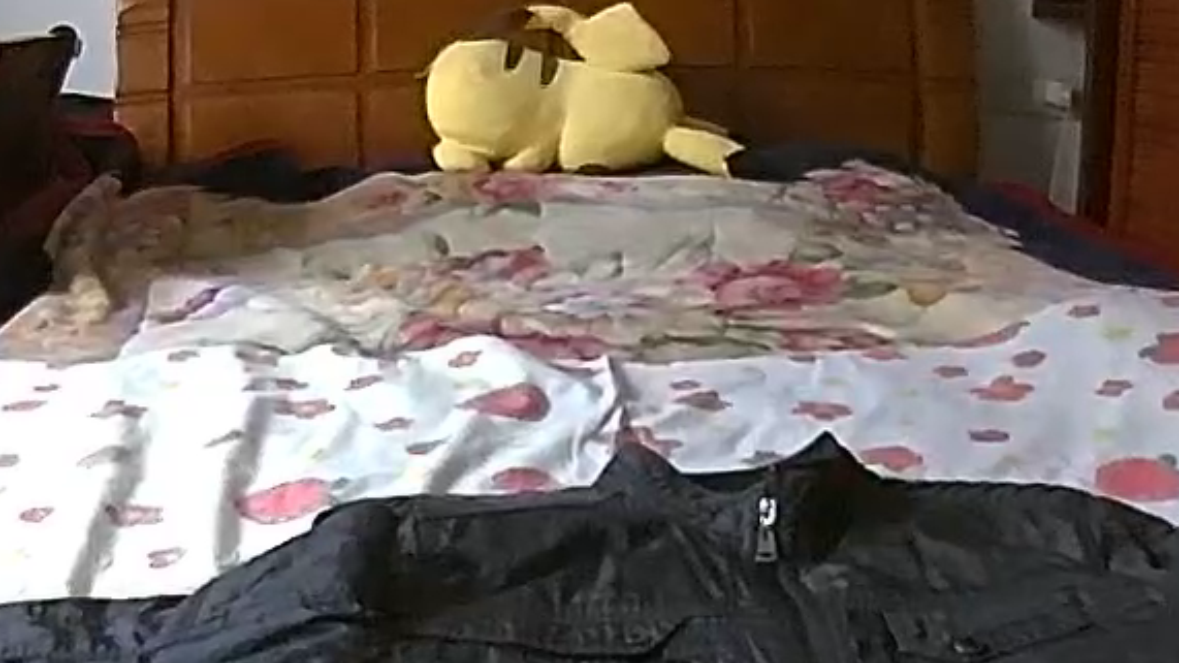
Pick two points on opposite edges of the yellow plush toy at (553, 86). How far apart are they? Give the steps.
True size ≈ 36.5 cm
Edges: (426, 85), (674, 87)
Size in pixels = sqrt((674 - 426)^2 + (87 - 85)^2) = 248 px
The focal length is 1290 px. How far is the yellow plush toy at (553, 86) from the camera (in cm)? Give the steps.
Distance = focal length * true size / size in pixels = 1290 * 36.5 / 248 = 189.9 cm
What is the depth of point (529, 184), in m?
1.684
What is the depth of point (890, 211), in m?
1.659
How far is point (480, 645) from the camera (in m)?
0.566
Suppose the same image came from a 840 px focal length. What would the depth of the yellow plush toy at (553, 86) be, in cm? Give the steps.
Distance = focal length * true size / size in pixels = 840 * 36.5 / 248 = 123.6 cm
